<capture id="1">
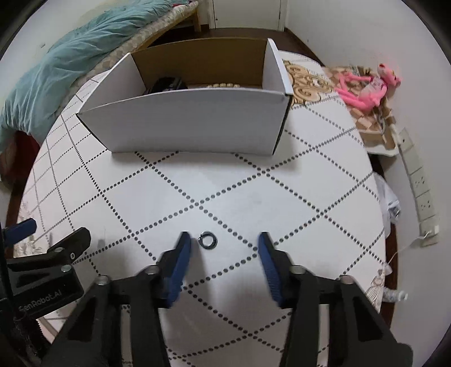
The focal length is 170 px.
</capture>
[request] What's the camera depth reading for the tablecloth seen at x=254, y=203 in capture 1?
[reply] 0.138 m
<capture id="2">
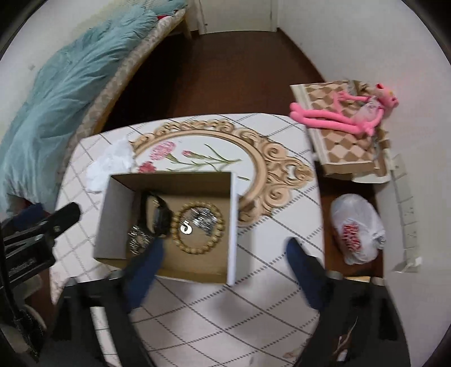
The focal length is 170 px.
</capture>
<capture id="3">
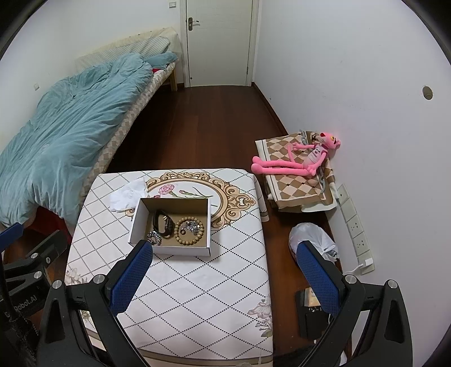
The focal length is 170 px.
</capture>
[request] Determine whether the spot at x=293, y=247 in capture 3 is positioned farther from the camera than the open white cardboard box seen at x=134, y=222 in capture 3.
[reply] yep
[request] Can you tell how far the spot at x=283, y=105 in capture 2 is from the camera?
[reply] 0.881 m
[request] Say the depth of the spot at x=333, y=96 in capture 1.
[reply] 0.190 m
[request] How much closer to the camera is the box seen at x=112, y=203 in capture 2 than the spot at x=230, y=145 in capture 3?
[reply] 1.093 m
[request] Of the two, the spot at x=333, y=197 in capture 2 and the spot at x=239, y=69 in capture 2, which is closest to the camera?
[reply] the spot at x=333, y=197 in capture 2
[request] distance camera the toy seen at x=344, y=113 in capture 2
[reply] 0.556 m
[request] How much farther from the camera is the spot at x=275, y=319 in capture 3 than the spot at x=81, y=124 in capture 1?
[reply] 0.423 m
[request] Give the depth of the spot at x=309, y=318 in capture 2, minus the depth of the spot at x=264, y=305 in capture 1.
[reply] 0.070 m
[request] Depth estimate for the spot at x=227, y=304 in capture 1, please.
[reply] 0.110 m
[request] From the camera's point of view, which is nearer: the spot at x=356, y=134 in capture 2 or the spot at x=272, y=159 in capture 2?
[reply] the spot at x=272, y=159 in capture 2
